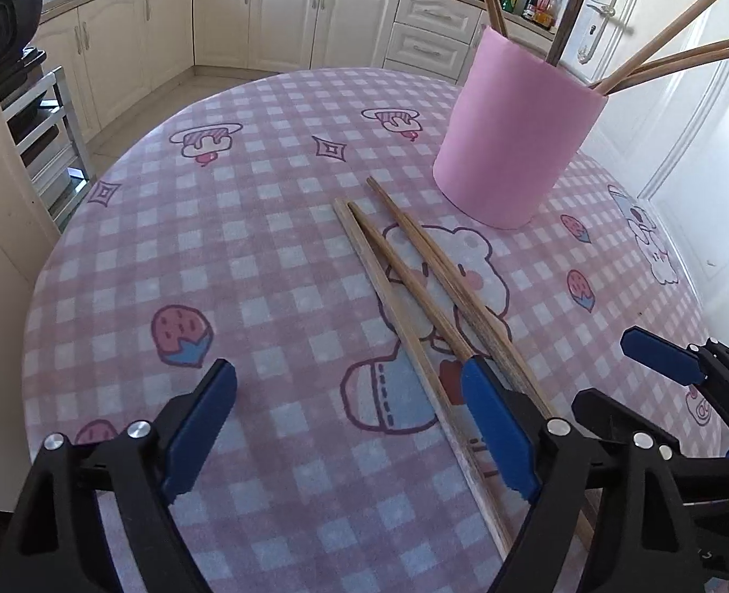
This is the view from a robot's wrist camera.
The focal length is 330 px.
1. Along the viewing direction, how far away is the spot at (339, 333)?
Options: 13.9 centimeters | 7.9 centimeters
13.9 centimeters
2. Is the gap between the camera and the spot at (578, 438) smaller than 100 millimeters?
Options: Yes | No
Yes
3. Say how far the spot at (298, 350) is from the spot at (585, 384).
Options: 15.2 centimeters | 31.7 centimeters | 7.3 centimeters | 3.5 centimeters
15.2 centimeters
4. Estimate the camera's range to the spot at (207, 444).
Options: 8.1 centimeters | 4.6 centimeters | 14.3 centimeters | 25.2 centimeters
8.1 centimeters
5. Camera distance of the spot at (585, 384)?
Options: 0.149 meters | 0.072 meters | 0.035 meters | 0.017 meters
0.149 meters
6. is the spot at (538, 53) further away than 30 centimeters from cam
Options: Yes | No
No
